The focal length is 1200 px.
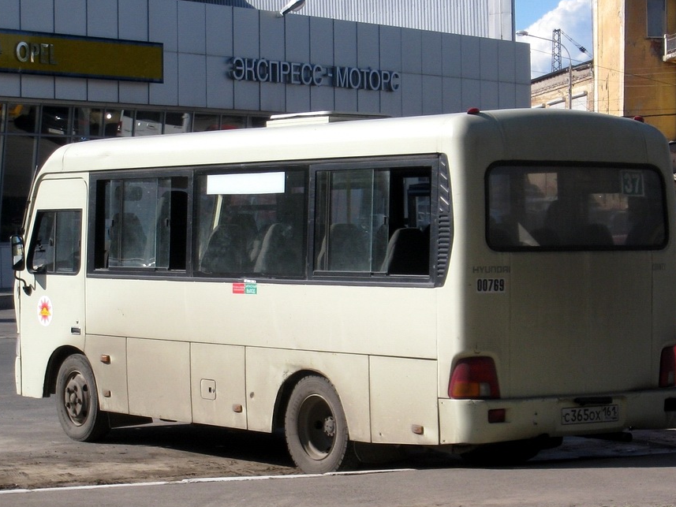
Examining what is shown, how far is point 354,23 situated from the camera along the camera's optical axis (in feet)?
118

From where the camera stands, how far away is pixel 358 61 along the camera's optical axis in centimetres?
3593

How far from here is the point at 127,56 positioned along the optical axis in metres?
31.4

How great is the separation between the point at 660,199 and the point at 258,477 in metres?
3.83

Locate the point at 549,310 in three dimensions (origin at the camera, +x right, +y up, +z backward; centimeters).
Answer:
(153, -41, -871)

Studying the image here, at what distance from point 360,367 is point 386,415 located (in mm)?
417

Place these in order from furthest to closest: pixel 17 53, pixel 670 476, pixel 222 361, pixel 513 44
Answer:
pixel 513 44 > pixel 17 53 > pixel 222 361 > pixel 670 476

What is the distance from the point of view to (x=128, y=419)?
11674mm

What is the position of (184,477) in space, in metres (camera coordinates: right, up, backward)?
(-1.22, -1.77, -9.53)

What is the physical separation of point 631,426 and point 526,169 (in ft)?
6.99

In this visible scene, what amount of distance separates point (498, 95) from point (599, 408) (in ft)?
105

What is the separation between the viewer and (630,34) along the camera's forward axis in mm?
62796

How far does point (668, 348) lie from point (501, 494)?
235 centimetres

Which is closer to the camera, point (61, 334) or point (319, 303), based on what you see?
point (319, 303)

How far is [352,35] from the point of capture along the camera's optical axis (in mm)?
35818

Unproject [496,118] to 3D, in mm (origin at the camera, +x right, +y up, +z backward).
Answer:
(1146, 975, -8702)

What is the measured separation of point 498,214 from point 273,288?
2017mm

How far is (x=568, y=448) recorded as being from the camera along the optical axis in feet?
36.4

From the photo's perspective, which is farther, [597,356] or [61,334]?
[61,334]

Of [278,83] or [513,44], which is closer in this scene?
[278,83]

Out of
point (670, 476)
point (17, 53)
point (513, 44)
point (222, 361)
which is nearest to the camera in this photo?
point (670, 476)

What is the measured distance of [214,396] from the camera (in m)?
10.1

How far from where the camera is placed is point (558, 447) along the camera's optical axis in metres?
11.0
